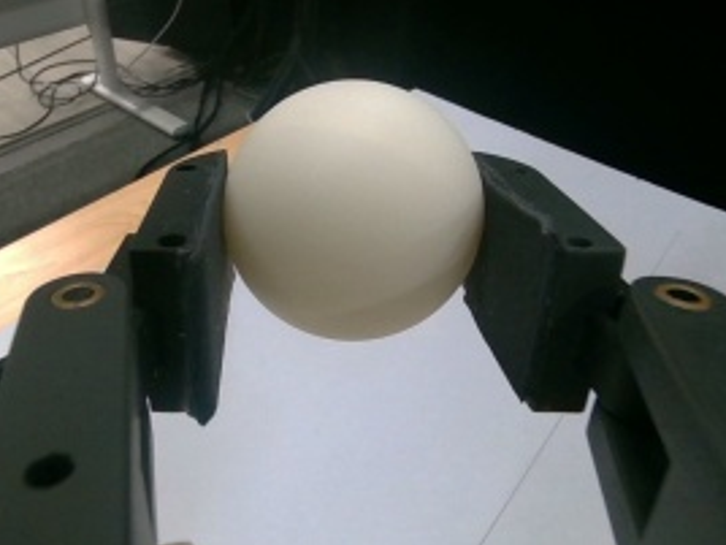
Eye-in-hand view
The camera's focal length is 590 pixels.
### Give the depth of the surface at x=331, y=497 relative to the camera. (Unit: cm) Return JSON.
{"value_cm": 30.7}

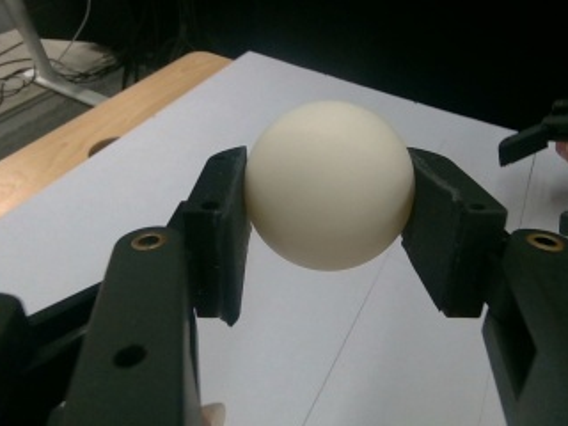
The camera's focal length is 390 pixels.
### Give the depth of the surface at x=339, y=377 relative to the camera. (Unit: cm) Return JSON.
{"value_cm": 24.4}

